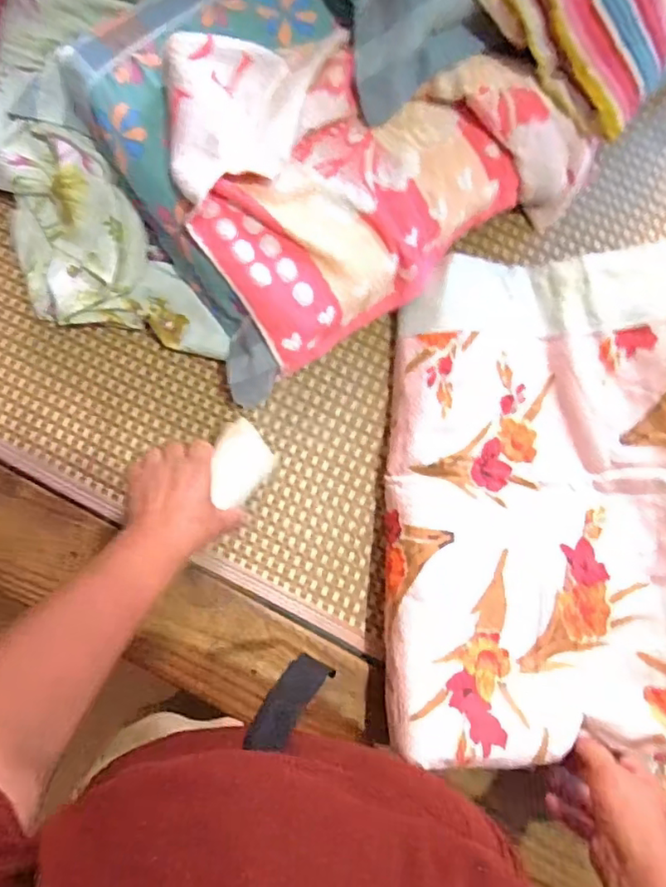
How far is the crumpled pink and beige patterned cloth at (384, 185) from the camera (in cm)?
55.4
